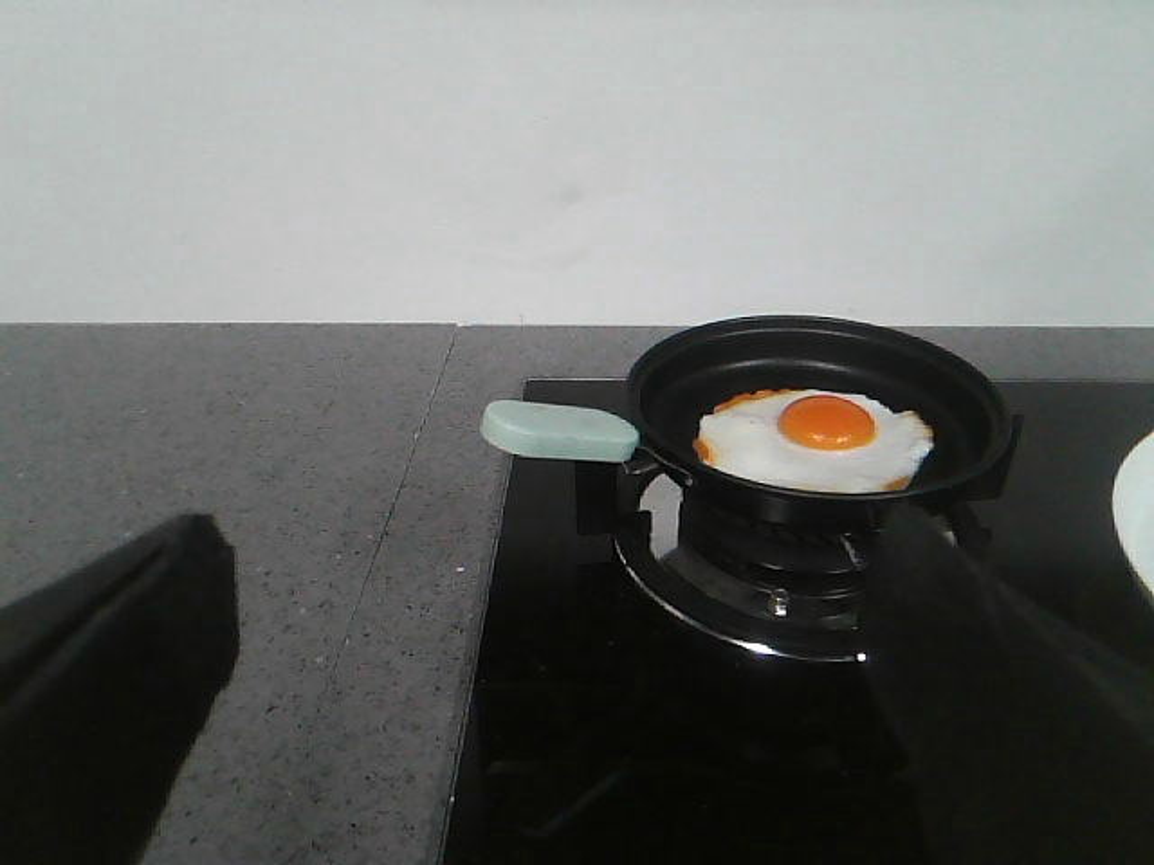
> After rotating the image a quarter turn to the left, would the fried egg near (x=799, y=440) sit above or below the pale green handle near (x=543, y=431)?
Above
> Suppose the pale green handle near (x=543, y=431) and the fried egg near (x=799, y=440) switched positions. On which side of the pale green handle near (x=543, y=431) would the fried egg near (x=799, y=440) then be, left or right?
Left
